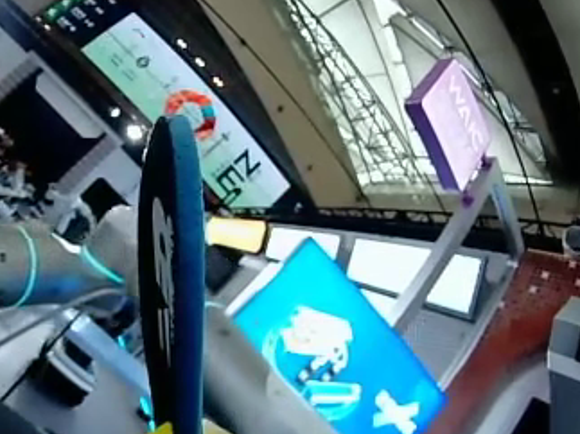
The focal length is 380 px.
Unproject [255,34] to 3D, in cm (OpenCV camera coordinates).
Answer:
(-44.1, -335.9, 642.8)

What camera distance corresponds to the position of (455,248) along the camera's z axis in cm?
213.7

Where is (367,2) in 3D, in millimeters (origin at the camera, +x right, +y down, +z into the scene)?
(1413, -3398, 5300)

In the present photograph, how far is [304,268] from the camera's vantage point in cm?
145.3

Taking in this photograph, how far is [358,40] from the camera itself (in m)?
6.02

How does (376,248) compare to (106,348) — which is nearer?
(106,348)

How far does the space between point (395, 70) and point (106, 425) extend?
6.43 m

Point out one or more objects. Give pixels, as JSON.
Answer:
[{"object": "insole", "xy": [175, 269]}]

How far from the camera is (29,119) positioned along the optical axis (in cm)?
539.3

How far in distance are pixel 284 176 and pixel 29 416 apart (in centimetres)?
601.8

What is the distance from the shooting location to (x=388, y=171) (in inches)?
248.58

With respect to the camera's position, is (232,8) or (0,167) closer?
(0,167)

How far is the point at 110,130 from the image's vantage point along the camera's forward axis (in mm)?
6179

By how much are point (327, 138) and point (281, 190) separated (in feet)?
4.42

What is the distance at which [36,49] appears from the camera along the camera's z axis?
5.46 metres

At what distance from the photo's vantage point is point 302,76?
6793 mm

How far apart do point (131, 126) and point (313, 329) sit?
6090mm

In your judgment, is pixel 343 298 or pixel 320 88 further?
pixel 320 88
